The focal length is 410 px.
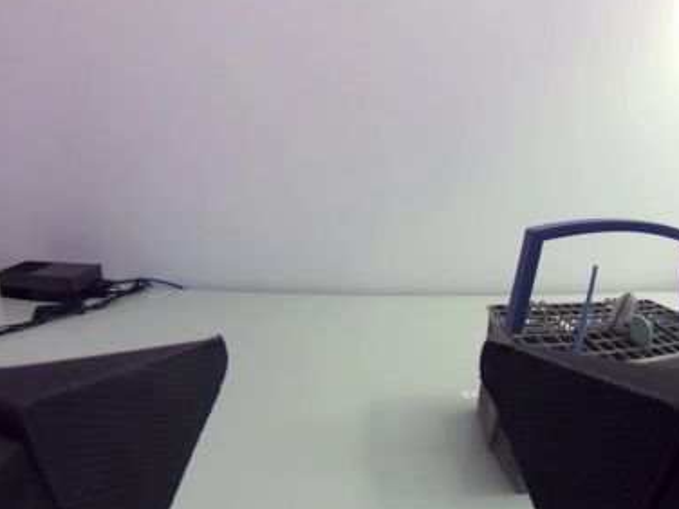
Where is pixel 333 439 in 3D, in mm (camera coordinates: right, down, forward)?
(-7, 176, 363)

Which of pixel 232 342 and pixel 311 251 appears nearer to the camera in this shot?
pixel 232 342

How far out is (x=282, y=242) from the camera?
80.7cm

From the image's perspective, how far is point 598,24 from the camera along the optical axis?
66.8 centimetres

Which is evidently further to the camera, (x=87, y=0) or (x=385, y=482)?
(x=87, y=0)

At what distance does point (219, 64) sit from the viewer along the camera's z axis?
28.64 inches

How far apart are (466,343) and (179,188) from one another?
61.8cm

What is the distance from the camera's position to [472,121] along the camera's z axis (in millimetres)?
738

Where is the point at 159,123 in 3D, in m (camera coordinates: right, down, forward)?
(-0.373, -0.268, 0.758)

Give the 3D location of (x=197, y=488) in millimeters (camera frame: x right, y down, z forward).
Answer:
(-117, 192, 282)

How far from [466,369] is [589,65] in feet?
2.288

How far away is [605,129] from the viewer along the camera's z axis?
2.378ft

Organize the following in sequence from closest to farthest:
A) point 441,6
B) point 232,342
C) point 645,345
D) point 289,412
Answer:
point 645,345 < point 289,412 < point 232,342 < point 441,6

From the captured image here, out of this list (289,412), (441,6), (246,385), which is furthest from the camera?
(441,6)

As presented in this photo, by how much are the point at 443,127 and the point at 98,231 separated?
30.52 inches

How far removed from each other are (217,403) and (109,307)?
1.315 feet

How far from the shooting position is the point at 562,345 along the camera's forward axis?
28.0 centimetres

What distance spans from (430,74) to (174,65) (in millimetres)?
518

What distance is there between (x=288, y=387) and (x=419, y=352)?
195 mm

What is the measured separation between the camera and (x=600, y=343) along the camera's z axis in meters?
0.281

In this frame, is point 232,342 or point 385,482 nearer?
point 385,482

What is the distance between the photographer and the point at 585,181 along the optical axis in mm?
754

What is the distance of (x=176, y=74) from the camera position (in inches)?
28.88
